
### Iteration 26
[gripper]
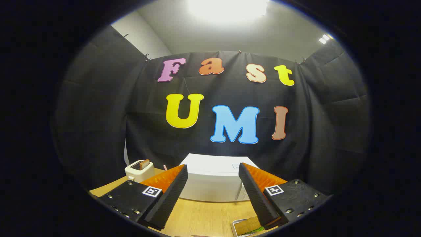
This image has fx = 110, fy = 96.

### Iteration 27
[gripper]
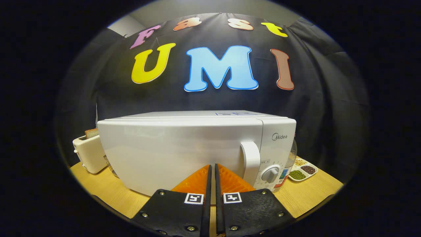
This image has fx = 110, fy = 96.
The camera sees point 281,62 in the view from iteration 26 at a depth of 81 cm.
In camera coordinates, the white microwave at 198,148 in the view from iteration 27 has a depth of 14 cm.
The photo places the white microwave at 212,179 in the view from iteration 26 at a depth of 41 cm.
